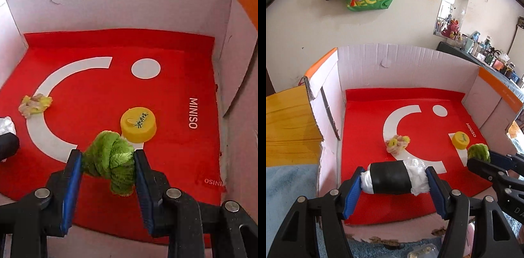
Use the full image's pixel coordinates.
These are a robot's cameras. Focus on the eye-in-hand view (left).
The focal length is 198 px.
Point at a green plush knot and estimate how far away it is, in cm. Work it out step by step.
Position in the image: (111, 158)
Edges: (103, 178), (129, 143)
Size in pixels = sqrt((129 - 103)^2 + (178 - 143)^2) = 44 px
Real size: about 2.5 cm
Distance from the camera = focal length * real size / size in pixels = 198 * 2.5 / 44 = 11.2 cm
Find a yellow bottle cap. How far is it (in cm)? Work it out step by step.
Position in the image: (138, 124)
Edges: (135, 107), (141, 143)
Size in pixels = sqrt((141 - 135)^2 + (143 - 107)^2) = 36 px
Real size: about 3.1 cm
Distance from the camera = focal length * real size / size in pixels = 198 * 3.1 / 36 = 17.1 cm
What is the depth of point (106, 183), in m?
0.141
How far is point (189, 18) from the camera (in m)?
0.186
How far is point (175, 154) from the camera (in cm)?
14.7
